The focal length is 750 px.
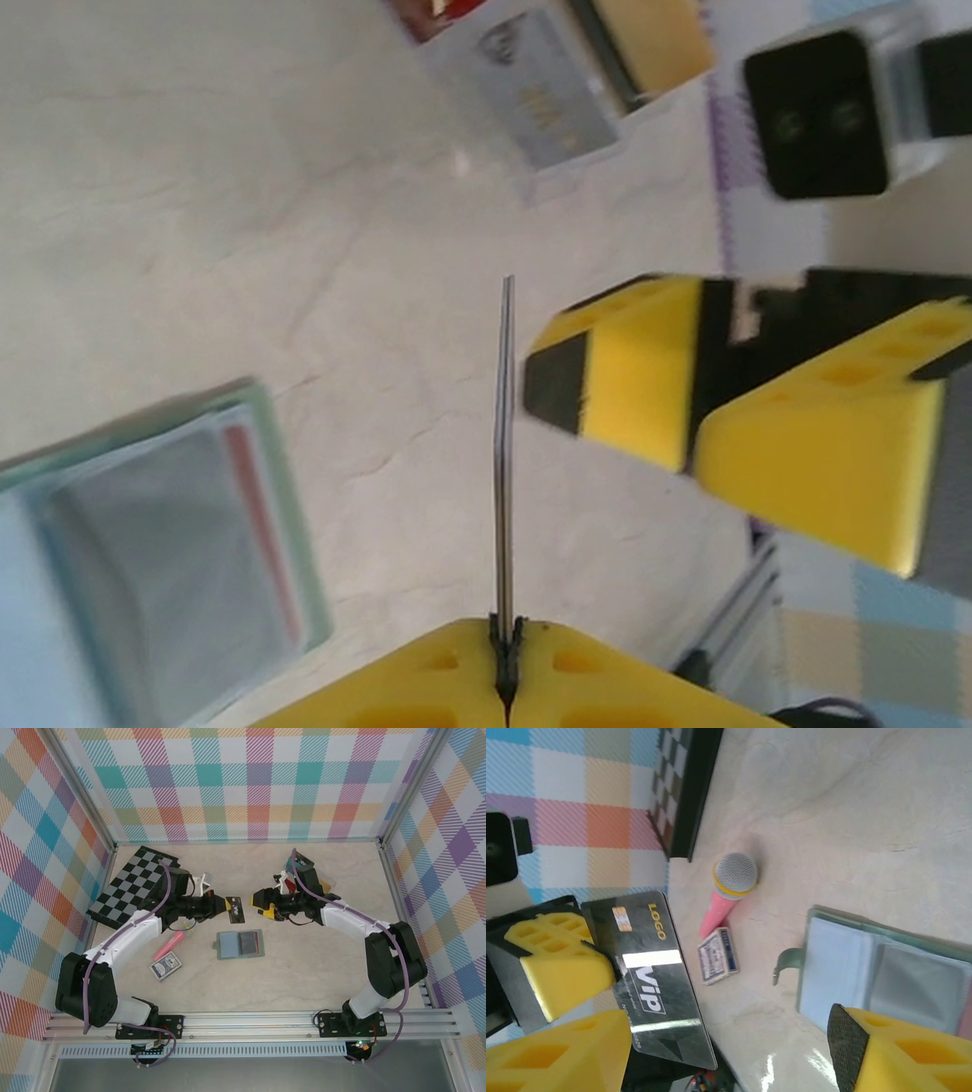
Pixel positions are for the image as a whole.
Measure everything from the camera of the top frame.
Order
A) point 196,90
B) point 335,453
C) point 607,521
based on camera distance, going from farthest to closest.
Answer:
1. point 607,521
2. point 335,453
3. point 196,90

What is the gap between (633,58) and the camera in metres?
0.384

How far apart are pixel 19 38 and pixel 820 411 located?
0.236 m

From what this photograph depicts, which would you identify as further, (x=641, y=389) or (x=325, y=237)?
(x=325, y=237)

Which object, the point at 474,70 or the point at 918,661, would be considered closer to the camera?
the point at 474,70

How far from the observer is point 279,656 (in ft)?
0.883

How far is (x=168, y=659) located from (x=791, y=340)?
0.214 meters

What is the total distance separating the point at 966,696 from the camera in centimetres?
68.6

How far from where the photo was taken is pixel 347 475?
31.2 centimetres

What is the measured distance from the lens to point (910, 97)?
0.560 feet

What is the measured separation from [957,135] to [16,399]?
254 millimetres

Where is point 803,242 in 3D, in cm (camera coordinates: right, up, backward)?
(30.0, 11.5, -70.1)

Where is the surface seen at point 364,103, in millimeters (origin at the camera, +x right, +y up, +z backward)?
(-52, 112, -328)

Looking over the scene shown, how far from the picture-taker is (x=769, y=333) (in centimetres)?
22.5

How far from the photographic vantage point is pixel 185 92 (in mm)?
260

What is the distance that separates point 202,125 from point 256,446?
0.114 m

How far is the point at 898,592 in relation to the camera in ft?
2.325
